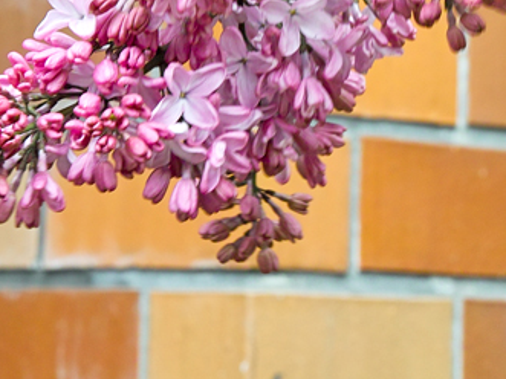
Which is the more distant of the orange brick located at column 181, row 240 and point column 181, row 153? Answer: orange brick located at column 181, row 240
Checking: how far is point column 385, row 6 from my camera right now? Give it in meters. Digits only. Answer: 0.805
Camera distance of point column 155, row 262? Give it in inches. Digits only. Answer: 43.9
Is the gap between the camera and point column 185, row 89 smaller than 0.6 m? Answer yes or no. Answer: No
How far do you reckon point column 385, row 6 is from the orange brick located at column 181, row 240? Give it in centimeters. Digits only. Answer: 33.7
